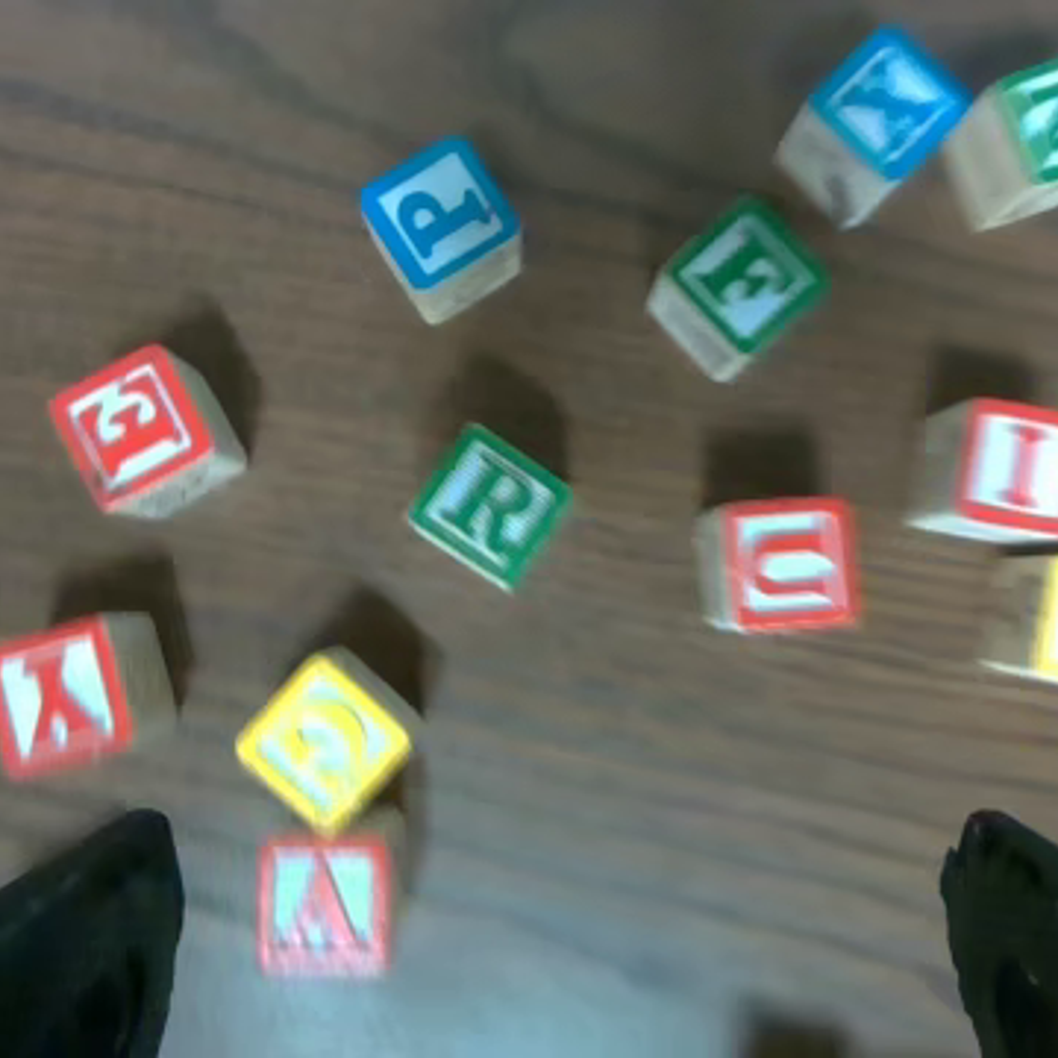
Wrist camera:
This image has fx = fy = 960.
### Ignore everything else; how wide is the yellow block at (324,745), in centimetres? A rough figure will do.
About 3 cm

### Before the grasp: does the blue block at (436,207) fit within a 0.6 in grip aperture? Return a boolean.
False

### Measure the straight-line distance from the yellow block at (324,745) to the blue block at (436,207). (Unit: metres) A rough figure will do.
About 0.13 m

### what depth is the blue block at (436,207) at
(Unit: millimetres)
About 227 mm

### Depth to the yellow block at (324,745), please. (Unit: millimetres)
About 219 mm

